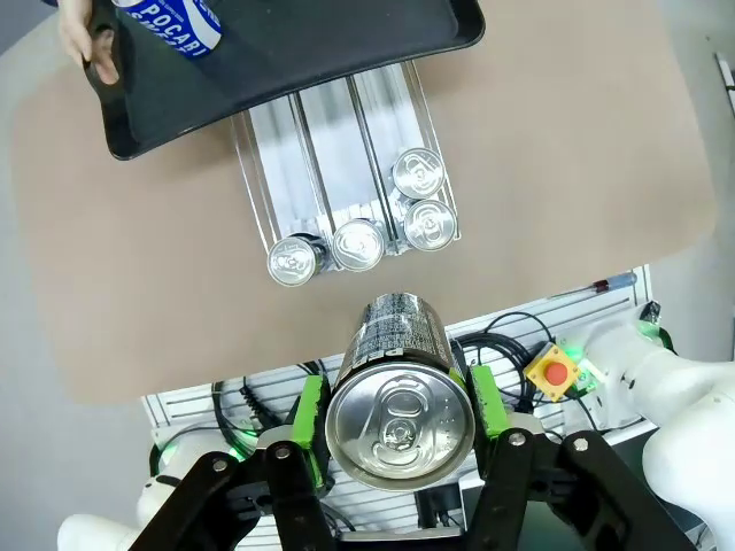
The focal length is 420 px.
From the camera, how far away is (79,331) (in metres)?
0.59

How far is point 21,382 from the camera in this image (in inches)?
62.44

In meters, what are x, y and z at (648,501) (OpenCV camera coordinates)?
(0.065, 0.051, 0.071)

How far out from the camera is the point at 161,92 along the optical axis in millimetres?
365

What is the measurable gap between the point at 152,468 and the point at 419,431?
0.81 m

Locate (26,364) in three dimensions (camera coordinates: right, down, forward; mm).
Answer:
(-1708, 419, 1565)

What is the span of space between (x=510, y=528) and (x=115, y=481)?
2240 millimetres

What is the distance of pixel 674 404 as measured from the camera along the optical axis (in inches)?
17.53

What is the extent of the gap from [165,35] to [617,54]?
0.61 m

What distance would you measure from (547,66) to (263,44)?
0.40m

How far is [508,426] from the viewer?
108mm

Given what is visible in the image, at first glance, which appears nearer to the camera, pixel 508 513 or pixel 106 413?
pixel 508 513

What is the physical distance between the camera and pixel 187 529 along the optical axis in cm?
7.8

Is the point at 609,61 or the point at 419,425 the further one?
the point at 609,61

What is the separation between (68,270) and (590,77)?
882 millimetres

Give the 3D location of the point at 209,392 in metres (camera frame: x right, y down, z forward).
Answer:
(-0.299, 0.211, 0.736)

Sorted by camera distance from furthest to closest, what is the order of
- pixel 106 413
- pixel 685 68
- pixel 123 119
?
pixel 106 413
pixel 685 68
pixel 123 119

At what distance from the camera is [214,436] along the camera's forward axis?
2.419 feet

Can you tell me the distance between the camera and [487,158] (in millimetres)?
526

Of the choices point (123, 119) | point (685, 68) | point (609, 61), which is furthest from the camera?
point (685, 68)

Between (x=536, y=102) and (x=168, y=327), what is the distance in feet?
2.06

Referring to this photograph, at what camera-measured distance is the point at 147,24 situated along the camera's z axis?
0.26 m

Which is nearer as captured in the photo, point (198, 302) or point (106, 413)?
point (198, 302)
